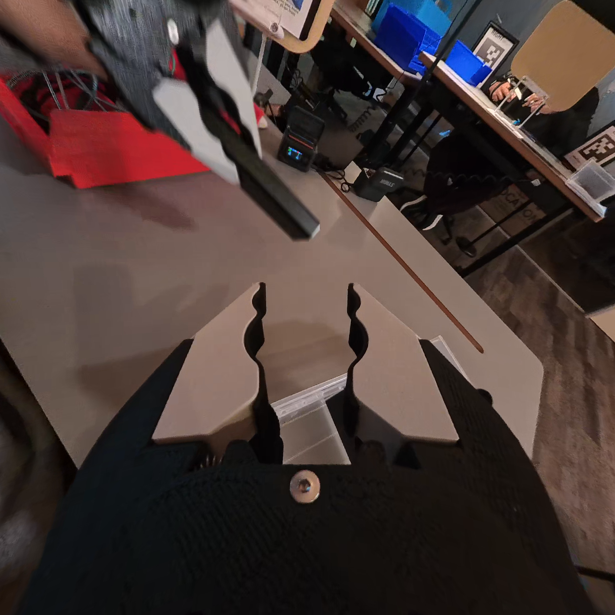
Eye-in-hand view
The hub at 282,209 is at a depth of 26 centimeters.
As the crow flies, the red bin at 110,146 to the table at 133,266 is 14 centimeters.
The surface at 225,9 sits 17 centimeters from the camera.
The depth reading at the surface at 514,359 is 58 centimeters.
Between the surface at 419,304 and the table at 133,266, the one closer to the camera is the table at 133,266.
